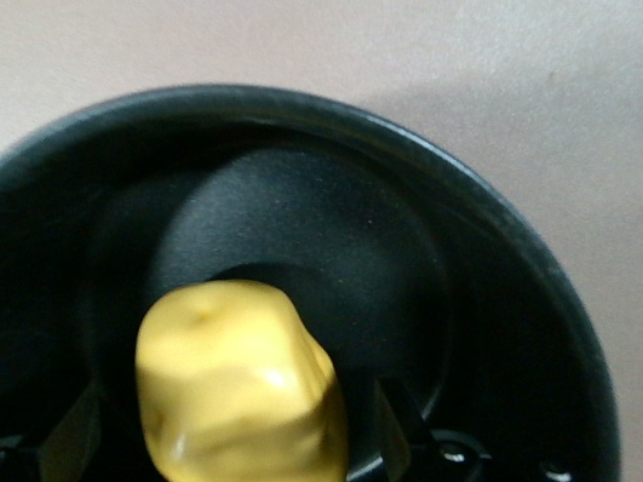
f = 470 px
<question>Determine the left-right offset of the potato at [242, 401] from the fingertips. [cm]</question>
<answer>right 0.3 cm</answer>
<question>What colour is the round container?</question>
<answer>The round container is black.</answer>
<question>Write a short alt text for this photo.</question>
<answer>A robot gripper reaches toward a lumpy yellow object over a dark round pan.</answer>
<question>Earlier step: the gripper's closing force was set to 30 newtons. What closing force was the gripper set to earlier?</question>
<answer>The gripper's closing force was set to 30 newtons.</answer>
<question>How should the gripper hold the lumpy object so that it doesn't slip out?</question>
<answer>Grip it gently but firmly around its sides.</answer>
